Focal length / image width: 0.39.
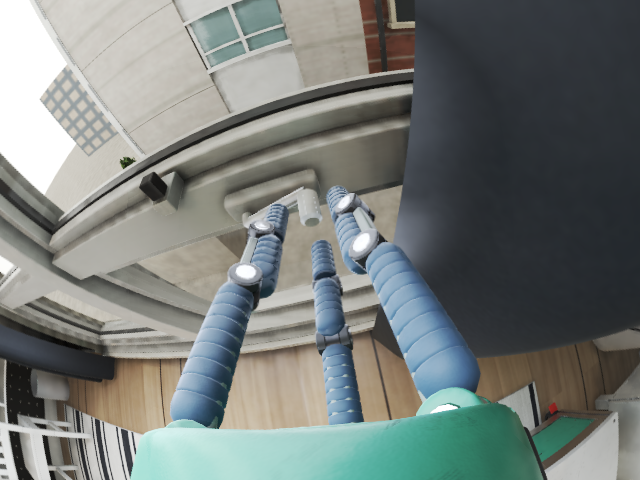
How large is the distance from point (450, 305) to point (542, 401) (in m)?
0.868

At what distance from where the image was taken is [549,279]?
68 millimetres

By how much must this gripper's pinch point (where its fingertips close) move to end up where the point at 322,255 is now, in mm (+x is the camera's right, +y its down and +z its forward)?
(6, 19, 2)

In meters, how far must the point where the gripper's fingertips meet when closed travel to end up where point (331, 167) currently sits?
0.079

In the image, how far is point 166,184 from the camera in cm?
18.6

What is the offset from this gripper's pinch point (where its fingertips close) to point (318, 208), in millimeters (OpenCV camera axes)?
(4, -15, 11)

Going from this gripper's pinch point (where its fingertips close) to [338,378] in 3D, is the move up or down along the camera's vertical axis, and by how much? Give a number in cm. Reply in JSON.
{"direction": "down", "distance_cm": 7.2}

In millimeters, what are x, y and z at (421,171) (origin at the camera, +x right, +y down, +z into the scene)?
(44, -30, 99)

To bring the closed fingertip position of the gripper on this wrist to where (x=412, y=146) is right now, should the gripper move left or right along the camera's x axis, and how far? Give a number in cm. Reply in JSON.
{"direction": "right", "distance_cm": 4.3}

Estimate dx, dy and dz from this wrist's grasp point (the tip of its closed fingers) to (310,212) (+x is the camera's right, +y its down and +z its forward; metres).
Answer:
(-0.002, -0.011, 0.006)

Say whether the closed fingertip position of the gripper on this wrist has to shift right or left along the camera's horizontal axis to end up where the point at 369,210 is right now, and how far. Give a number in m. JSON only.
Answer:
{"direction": "right", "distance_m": 0.031}

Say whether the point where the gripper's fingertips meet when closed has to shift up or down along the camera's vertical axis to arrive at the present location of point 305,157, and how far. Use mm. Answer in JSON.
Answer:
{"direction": "up", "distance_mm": 63}

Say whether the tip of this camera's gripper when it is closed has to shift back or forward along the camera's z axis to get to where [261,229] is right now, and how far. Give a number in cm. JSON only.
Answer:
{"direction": "back", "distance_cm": 3.7}

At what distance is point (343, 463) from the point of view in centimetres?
1.8

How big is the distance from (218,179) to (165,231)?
10.7 centimetres

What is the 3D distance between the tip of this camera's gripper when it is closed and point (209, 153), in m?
0.121

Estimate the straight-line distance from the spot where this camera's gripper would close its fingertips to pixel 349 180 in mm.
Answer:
93

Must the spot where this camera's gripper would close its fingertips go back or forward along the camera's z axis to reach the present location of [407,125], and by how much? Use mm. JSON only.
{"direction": "forward", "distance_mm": 22}

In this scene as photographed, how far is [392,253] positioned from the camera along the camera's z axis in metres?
0.081
